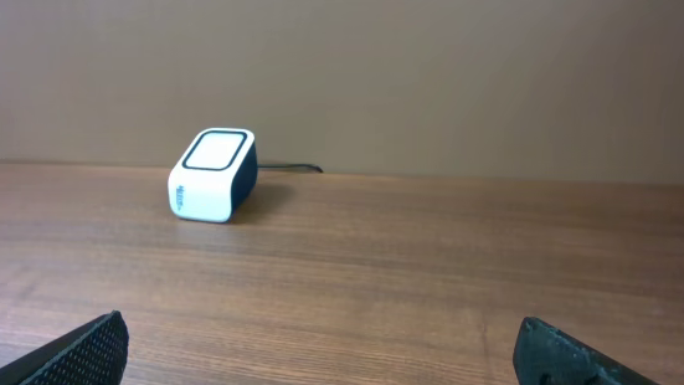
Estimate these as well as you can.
The z-distance from the camera to the spot at pixel [401, 52] is 545mm.
In this image, the depth of the spot at pixel [10, 162] is roughly 722mm.
From where the picture was taken, the spot at pixel [219, 11] is about 549mm away.
The distance between the lens and the spot at pixel [618, 149] is 568mm.
